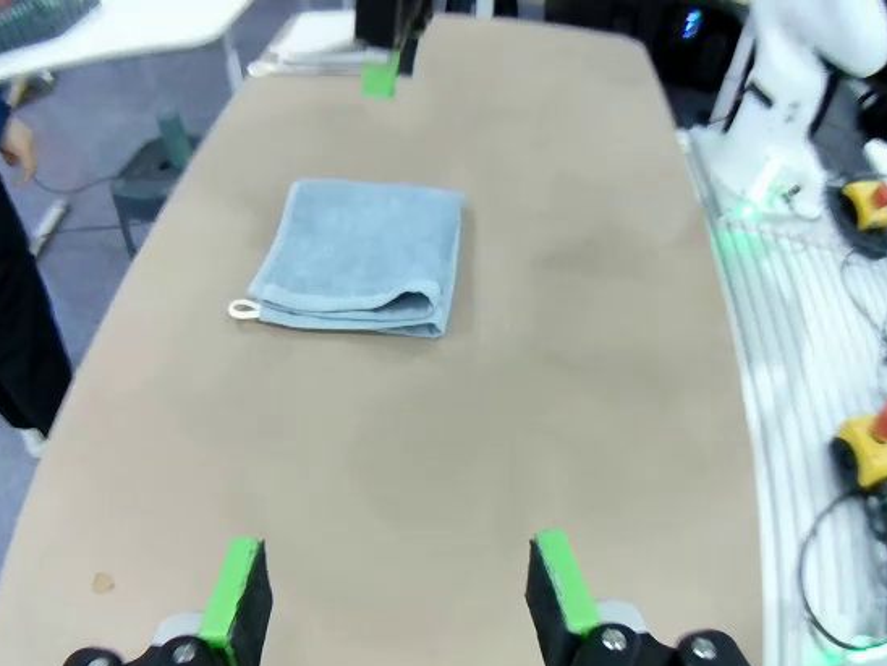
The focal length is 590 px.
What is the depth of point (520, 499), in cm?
41.8
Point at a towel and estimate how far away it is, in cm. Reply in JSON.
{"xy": [361, 258], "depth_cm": 54.0}
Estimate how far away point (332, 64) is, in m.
0.73
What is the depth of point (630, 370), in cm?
47.3
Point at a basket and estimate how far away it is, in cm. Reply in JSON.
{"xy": [8, 25], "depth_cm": 92.0}
